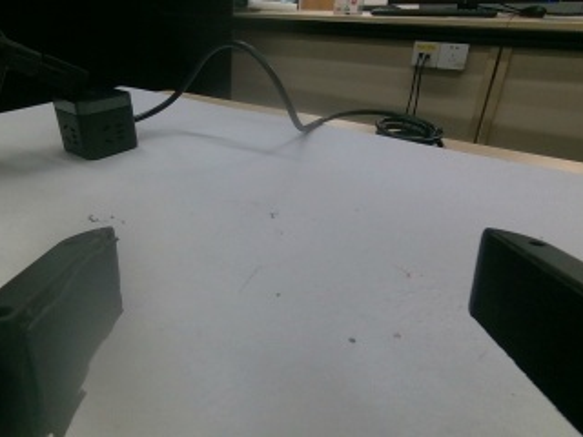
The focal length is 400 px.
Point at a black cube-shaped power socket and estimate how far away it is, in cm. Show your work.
Pixel: (97, 124)
Edge pixels: (60, 133), (131, 116)
Size in the image = sqrt((131 - 60)**2 + (133 - 116)**2) = 73 px
Actual size ~ 7.3 cm
Distance from the camera = focal length * actual size / size in the image = 400 * 7.3 / 73 = 40.0 cm
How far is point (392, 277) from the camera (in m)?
0.225
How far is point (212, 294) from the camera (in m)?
0.214
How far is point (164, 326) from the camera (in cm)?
19.3
